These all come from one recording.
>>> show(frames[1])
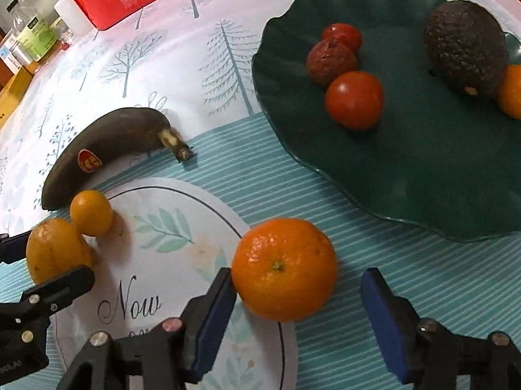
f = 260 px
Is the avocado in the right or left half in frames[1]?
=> right
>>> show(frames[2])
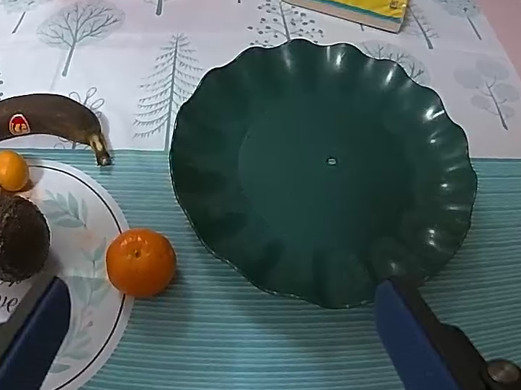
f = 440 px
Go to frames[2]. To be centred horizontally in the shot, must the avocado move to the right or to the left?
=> right
